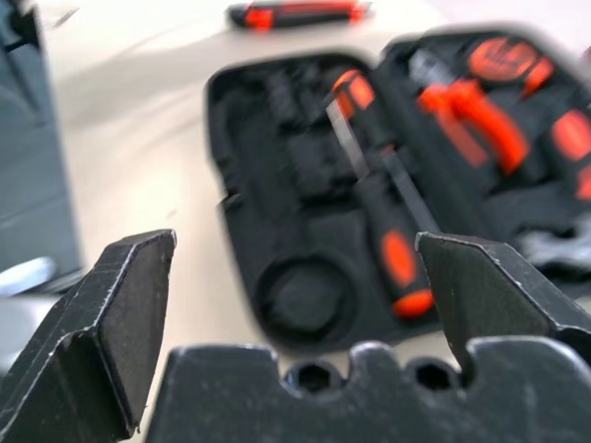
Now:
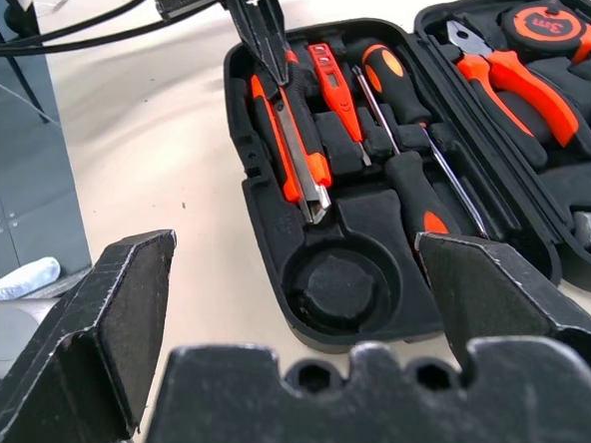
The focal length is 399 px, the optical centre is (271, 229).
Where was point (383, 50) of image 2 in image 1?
[355, 78]
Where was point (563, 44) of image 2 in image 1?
[514, 78]
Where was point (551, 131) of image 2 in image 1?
[502, 157]
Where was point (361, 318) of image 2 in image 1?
[326, 329]
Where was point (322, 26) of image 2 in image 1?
[299, 56]
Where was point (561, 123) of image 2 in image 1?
[511, 150]
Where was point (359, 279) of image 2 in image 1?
[324, 293]
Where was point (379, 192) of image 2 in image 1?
[346, 212]
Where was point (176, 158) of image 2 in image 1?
[162, 176]
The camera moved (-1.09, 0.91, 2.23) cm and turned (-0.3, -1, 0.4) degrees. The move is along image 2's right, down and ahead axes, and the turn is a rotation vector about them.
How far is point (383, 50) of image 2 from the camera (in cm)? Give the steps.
Match in image 1: (355, 78)
Lens distortion: small
Without the rotation = (355, 78) rotated by (0.3, 1, -0.4) degrees = (361, 74)
Disparity in y = 74 - 50 = 24 px
Pixels from centre = 74 - 229 = -155 px
Depth = (focal length * move down - pixels from centre * move ahead) / disparity = (399 * 0.91 - (-155) * 2.23) / 24 = (363.09 - (-345.65)) / 24 = 708.74 / 24 = 29.5 cm
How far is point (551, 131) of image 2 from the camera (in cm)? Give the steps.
Match in image 1: (502, 157)
Lens distortion: small
Without the rotation = (502, 157) rotated by (0.3, 1, -0.4) degrees = (511, 152)
Disparity in x = 511 - 551 = -40 px
Pixels from centre = 511 - 271 = 240 px
Depth = (focal length * move right - pixels from centre * move ahead) / disparity = (399 * (-1.09) - 240 * 2.23) / (-40) = (-434.91 - 535.2) / (-40) = -970.11 / (-40) = 24.3 cm
